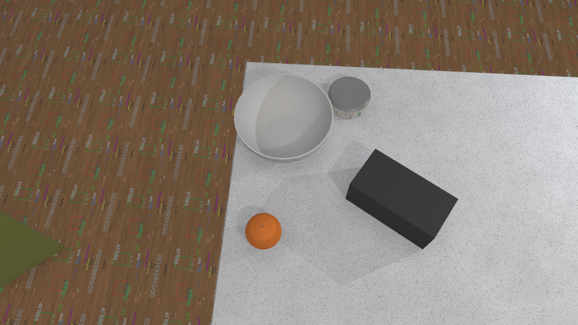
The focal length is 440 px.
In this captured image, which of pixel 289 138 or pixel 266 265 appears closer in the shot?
pixel 266 265

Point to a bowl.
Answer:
(284, 117)

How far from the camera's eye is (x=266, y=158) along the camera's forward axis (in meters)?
0.79

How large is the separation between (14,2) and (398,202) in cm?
240.4

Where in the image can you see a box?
[400, 198]

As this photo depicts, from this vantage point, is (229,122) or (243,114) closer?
(243,114)

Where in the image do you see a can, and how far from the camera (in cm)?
[349, 97], 86.8 cm

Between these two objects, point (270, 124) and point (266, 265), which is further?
point (270, 124)

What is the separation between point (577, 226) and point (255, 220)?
1.901ft

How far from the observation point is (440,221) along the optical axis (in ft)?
2.35

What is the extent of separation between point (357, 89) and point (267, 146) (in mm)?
215

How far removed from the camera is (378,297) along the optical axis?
2.426ft

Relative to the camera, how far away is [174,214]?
1769mm

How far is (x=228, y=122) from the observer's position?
194.8cm

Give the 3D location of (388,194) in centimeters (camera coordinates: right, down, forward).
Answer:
(16.8, 5.4, 73.9)

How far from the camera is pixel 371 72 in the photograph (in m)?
0.94

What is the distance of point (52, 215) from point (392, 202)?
5.078ft

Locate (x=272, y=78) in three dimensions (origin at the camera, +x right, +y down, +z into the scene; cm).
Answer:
(-3.2, -16.4, 85.3)

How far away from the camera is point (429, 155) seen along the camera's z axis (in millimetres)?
850

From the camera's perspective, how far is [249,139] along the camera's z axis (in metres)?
0.84
